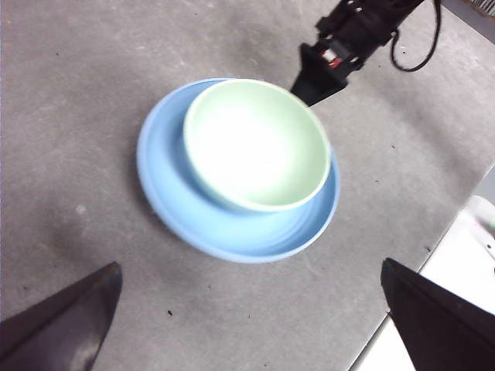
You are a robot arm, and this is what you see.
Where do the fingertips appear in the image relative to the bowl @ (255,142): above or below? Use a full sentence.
The fingertips appear below the bowl @ (255,142) in the image.
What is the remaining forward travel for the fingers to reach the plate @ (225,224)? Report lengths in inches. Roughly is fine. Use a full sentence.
Along the gripper's pointing direction, the plate @ (225,224) lies ahead of the fingertips by 8 in.
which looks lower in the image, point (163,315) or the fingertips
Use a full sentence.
In the image, point (163,315) appears lower than the fingertips.
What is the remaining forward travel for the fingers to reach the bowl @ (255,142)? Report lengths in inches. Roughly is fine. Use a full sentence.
Along the gripper's pointing direction, the bowl @ (255,142) lies ahead of the fingertips by 10 in.
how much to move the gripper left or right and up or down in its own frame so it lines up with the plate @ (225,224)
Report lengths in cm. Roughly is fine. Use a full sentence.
The in-plane displacement from the gripper axis to the plate @ (225,224) amounts to 3 cm to the left and 8 cm down.
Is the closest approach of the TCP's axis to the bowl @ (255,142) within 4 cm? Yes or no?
yes
